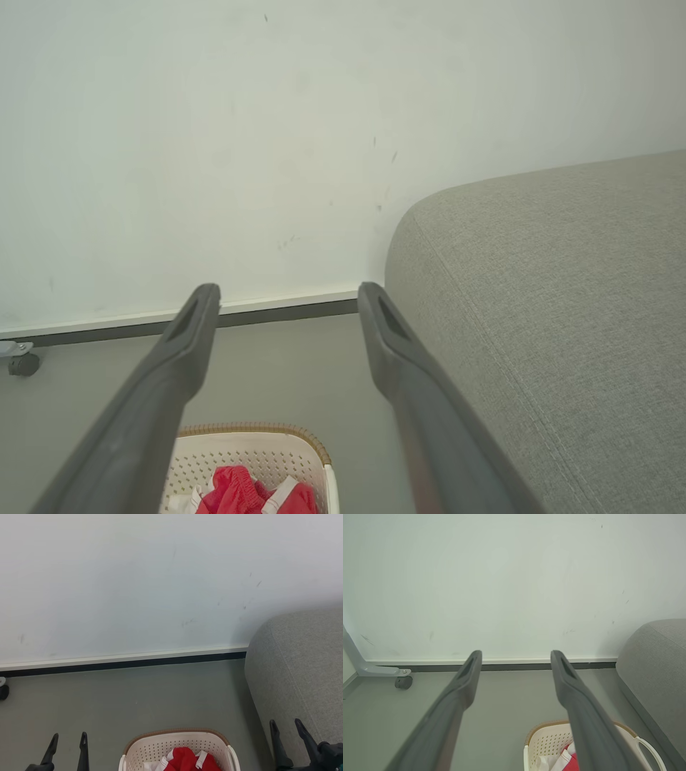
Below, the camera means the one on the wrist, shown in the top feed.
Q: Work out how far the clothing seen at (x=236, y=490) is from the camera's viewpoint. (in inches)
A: about 15.4 in
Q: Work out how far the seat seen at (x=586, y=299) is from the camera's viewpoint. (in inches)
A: about 11.4 in
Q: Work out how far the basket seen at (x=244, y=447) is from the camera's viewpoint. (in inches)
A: about 17.5 in
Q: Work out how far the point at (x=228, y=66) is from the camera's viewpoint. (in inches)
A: about 22.1 in
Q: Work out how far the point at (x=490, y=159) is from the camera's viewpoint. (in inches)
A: about 26.1 in
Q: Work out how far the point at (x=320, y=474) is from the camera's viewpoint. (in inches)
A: about 16.1 in
